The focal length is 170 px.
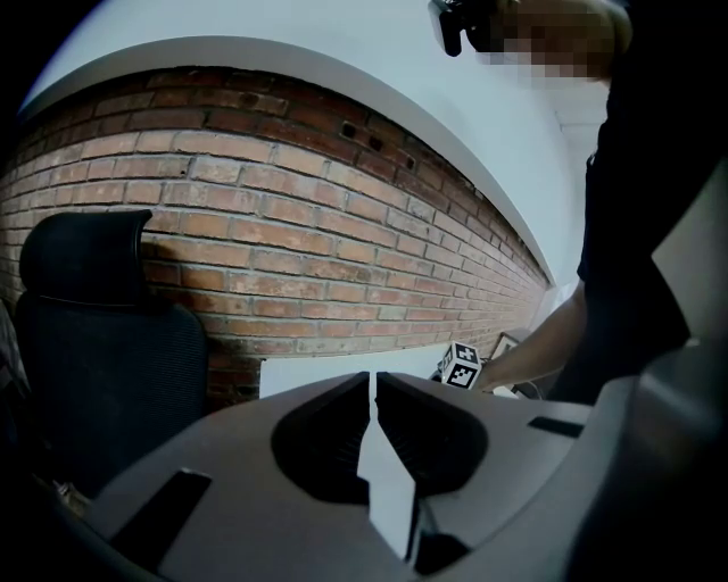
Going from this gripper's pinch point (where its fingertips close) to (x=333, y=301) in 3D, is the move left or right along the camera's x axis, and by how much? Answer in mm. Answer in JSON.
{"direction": "left", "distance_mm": 96}

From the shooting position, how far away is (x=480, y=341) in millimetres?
1069

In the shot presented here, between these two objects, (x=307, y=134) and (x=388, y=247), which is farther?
(x=388, y=247)

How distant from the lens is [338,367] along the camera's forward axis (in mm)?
491

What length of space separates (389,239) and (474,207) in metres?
0.44

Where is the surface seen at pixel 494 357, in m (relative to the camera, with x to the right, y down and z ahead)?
(1.167, 0.614, 1.287)

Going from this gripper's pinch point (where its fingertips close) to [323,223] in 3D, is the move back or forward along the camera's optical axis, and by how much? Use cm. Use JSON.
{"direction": "forward", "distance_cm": 28.2}

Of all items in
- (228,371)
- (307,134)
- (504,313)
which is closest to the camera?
(307,134)

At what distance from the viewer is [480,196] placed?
23.32 inches

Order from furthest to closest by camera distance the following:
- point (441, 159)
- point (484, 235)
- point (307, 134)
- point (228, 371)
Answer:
point (484, 235) → point (441, 159) → point (228, 371) → point (307, 134)

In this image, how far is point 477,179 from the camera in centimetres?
45.2

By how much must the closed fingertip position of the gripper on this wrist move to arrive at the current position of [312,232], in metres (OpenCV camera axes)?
(-0.135, -0.191, 0.278)

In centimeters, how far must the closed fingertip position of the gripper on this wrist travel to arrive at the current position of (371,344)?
50.2

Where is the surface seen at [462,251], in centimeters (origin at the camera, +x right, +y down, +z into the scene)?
(40.1, -15.9, 64.8)

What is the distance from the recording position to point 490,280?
2.762ft

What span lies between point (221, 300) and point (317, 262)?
25.7 cm

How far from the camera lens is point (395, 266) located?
525mm

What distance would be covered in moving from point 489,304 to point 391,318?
76.2 cm

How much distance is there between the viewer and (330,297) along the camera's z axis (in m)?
0.47

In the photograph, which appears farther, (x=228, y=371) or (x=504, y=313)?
(x=504, y=313)

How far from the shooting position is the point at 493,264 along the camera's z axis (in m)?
0.80

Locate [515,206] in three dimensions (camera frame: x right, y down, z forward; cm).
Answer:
(58.5, -32.7, 50.3)

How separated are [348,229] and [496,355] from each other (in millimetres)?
1662

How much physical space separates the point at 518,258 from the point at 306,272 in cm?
134.3

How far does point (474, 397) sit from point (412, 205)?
0.52 m

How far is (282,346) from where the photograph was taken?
1.462 feet
